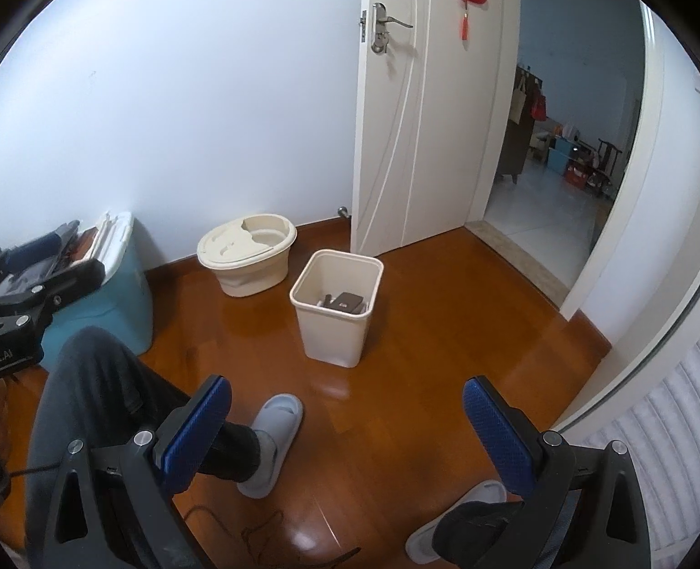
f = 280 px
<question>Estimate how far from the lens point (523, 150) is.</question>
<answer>Point (523, 150) sits about 2081 millimeters away.</answer>
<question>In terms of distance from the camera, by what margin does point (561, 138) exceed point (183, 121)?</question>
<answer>Close to 2477 millimeters.</answer>
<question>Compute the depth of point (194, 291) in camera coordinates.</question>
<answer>About 1032 millimeters.</answer>
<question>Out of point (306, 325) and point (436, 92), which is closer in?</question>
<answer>Point (306, 325), I think.</answer>
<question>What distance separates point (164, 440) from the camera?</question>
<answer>Roughly 64 millimeters from the viewpoint.</answer>
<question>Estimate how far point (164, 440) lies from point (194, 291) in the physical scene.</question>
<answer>Close to 1133 millimeters.</answer>
